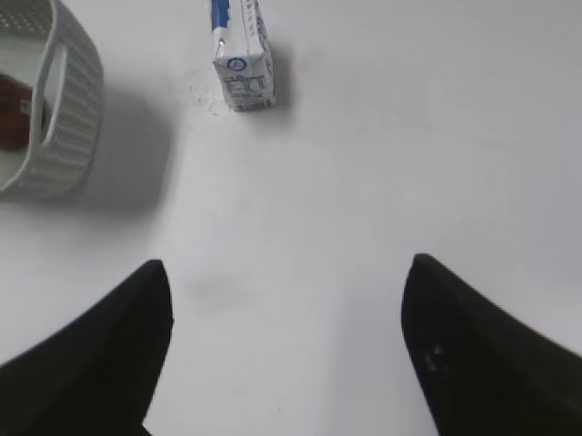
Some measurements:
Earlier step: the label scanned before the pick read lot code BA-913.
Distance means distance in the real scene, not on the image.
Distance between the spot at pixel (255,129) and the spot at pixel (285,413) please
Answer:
0.249 m
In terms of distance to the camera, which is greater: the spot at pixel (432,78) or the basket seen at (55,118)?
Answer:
the spot at pixel (432,78)
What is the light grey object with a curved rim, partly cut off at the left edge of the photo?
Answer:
It is a basket or similar open container with something reddish-brown inside.
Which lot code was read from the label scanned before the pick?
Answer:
BA-913
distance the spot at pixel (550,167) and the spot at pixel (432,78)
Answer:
0.133 m
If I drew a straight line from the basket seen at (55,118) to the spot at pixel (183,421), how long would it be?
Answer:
0.260 m
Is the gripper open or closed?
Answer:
It is open.
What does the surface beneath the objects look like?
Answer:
It is a plain, smooth, pale grey-white surface.
